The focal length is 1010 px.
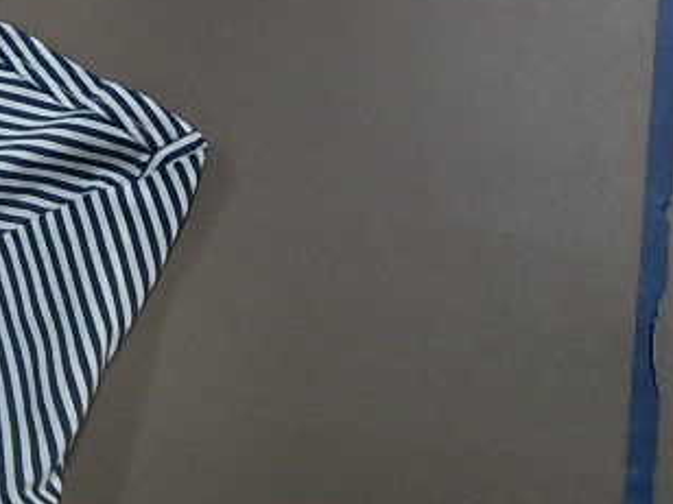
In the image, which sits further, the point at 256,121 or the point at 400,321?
the point at 256,121

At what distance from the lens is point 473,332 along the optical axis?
0.37m

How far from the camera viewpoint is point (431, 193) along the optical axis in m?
0.38

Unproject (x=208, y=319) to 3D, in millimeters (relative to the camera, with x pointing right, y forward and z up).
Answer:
(-48, 376, -25)

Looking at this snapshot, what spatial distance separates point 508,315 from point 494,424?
0.128 ft

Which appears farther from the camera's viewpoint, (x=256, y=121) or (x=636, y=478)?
(x=256, y=121)

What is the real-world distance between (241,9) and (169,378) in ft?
0.50

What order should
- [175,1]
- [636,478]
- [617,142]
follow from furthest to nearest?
[175,1] → [617,142] → [636,478]

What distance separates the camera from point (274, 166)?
0.39 meters

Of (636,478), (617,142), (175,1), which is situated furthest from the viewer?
(175,1)

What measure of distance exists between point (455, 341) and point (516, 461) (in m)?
0.05

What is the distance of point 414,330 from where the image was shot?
14.49 inches

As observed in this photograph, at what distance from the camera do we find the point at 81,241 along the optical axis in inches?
14.84

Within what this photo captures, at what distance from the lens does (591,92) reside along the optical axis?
0.39 m

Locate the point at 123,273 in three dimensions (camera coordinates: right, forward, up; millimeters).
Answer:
(-79, 375, -8)

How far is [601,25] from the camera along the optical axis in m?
0.39

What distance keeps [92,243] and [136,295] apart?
0.084 feet

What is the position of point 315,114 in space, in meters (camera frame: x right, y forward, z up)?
(-0.008, 0.394, 0.054)

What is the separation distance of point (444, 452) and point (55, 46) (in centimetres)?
22.5

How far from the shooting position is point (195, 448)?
364mm

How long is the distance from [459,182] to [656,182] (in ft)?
0.24

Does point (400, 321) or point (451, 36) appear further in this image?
point (451, 36)

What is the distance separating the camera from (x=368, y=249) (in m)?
0.38
